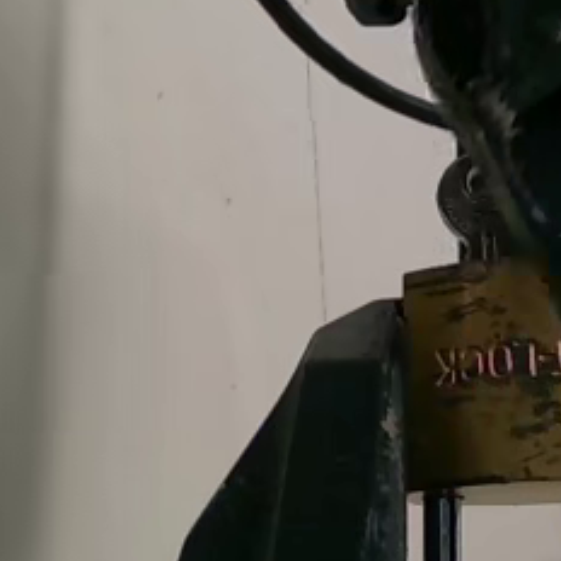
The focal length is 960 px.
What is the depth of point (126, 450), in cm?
24.6
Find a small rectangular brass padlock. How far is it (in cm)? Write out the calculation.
Location: (518, 407)
Edges: (519, 261), (526, 481)
Span in pixels = √((526 − 519)² + (481 − 261)²) = 220 px
True span ≈ 2.1 cm
Distance from the camera = focal length × true span ÷ span in pixels = 960 × 2.1 ÷ 220 = 9.2 cm
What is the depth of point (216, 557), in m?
0.065
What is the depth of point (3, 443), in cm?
20.6
